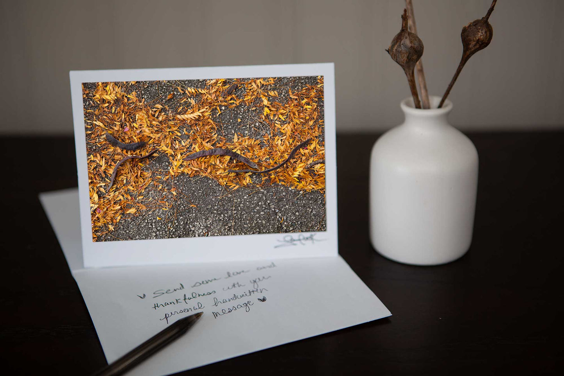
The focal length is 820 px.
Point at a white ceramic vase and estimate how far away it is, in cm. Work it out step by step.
Location: (423, 188)
Endpoints: (418, 263), (432, 96)
Apparent span = √((432 − 418)² + (263 − 96)²) = 168 px
True span ≈ 9.6 cm
Depth = focal length × true span / apparent span = 820 × 9.6 / 168 = 46.9 cm
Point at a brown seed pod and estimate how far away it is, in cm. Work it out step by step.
Location: (407, 54)
Endpoints: (404, 9), (415, 107)
Apparent span = √((415 − 404)² + (107 − 9)²) = 99 px
True span ≈ 5.3 cm
Depth = focal length × true span / apparent span = 820 × 5.3 / 99 = 43.9 cm
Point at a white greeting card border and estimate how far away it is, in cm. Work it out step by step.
Location: (205, 243)
Endpoints: (79, 191), (336, 169)
Apparent span = √((336 − 79)² + (191 − 169)²) = 258 px
True span ≈ 15.3 cm
Depth = focal length × true span / apparent span = 820 × 15.3 / 258 = 48.6 cm
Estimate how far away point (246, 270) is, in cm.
48.5
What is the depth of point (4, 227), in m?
0.55
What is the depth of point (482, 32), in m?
0.44
